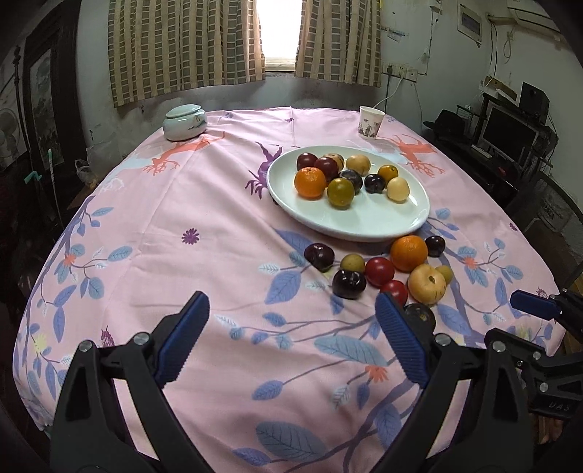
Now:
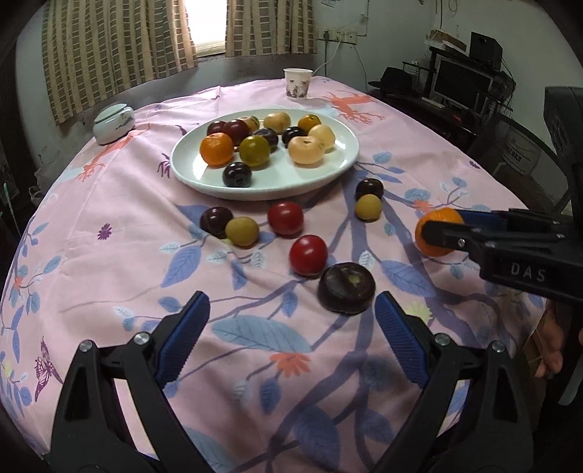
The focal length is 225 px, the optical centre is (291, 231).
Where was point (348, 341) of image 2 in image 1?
hidden
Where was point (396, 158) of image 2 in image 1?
[453, 215]
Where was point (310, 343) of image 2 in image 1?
[387, 359]
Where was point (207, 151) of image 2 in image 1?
[303, 183]
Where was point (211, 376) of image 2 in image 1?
[315, 380]
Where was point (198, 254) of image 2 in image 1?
[298, 279]
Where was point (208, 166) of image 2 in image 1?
[299, 195]
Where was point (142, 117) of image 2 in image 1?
[213, 122]
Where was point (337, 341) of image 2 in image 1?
hidden
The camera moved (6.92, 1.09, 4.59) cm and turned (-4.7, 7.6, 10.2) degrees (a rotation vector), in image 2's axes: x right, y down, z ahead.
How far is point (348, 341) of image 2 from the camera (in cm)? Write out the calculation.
In image 1: hidden, so can't triangulate
Depth by eye: about 13.7 cm
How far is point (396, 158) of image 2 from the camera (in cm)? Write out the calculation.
In image 1: (453, 215)
Lens distortion: too large to triangulate
Depth by eye: about 30.0 cm
